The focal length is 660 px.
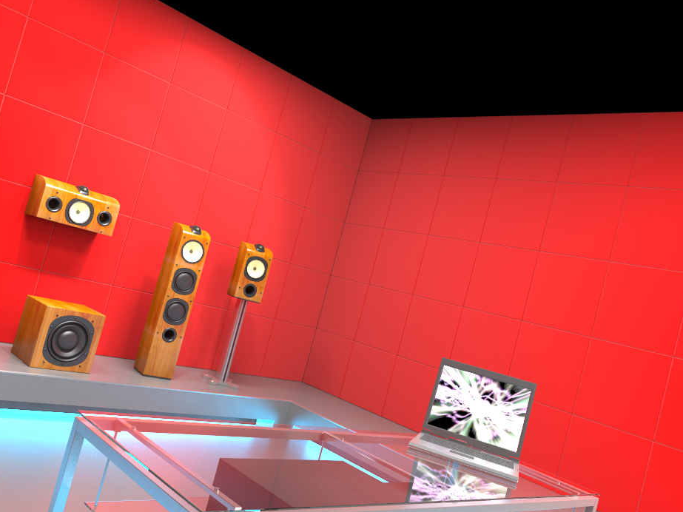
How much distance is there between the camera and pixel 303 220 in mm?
5697

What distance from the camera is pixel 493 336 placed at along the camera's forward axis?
184 inches

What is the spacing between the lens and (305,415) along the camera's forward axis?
4673 millimetres

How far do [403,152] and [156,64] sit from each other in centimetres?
219

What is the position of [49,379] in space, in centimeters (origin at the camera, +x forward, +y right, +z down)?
(360, -161, 68)

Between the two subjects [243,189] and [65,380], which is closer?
[65,380]

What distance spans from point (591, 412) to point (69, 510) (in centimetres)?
302

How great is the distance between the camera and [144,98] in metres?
4.57

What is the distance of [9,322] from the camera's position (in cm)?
417

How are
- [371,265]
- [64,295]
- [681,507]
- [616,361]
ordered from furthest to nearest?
1. [371,265]
2. [64,295]
3. [616,361]
4. [681,507]

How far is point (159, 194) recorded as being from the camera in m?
4.75

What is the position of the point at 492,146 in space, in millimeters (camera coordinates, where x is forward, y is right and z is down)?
(5062, 1160, -845)

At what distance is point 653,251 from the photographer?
4038 mm

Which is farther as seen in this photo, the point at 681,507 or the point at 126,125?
the point at 126,125

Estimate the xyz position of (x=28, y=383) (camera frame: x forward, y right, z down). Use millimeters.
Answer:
(3529, -1694, 691)

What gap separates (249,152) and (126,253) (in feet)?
4.16

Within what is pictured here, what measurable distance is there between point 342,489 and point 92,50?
3787mm

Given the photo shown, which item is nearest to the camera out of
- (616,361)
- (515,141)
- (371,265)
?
(616,361)

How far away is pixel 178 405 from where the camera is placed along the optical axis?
418cm

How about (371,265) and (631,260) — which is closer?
(631,260)

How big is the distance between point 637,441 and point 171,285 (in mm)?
3035

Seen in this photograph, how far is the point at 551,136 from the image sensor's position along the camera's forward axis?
472cm

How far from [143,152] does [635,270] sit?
3.36m
